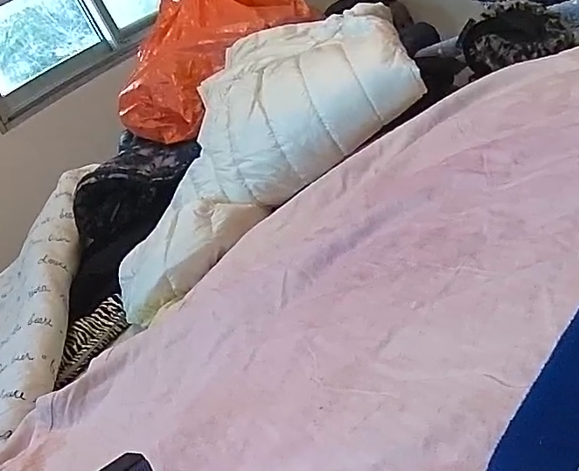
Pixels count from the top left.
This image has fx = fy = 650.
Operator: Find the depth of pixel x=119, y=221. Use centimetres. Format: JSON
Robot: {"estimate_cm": 99.2}
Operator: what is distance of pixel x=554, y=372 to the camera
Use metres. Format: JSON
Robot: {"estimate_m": 0.245}
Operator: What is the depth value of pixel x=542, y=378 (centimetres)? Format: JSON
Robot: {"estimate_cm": 24.7}
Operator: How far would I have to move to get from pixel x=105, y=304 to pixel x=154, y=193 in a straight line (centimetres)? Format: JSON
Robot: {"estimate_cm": 18.6}
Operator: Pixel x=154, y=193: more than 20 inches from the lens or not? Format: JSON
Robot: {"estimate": true}
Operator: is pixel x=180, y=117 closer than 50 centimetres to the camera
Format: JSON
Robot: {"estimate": false}
